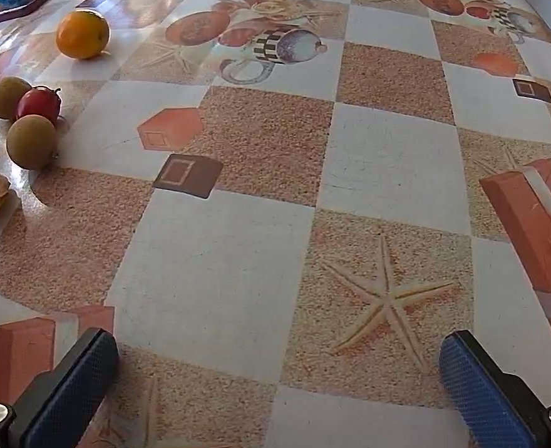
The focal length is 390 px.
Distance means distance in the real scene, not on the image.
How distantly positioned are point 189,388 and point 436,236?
10.0 cm

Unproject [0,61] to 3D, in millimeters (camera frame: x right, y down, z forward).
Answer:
(-212, -124, 223)

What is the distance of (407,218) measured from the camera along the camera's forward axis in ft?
0.46

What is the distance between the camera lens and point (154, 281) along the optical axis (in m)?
0.12

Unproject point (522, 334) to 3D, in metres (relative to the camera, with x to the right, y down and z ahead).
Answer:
(0.086, 0.039, 0.110)

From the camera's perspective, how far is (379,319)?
117mm

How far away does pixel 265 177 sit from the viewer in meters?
0.15

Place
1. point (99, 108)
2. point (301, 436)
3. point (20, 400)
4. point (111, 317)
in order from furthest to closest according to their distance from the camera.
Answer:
point (99, 108)
point (111, 317)
point (301, 436)
point (20, 400)

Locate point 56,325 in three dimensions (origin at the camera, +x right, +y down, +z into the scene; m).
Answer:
(-0.076, 0.035, 0.115)

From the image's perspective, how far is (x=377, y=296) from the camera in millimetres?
122

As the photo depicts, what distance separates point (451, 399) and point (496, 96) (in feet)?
0.55

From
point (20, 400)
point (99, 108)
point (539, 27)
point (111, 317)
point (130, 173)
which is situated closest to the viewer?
point (20, 400)

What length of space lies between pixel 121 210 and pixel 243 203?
0.05 meters

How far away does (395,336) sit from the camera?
0.11 m

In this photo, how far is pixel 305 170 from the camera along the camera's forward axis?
153 mm

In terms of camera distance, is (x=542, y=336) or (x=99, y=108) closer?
(x=542, y=336)

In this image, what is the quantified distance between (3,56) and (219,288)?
10.66 inches

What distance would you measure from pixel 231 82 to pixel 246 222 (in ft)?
0.29

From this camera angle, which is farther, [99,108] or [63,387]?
[99,108]

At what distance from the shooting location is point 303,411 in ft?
0.33

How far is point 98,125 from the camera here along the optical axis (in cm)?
17.2

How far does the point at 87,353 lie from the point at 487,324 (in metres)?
0.12
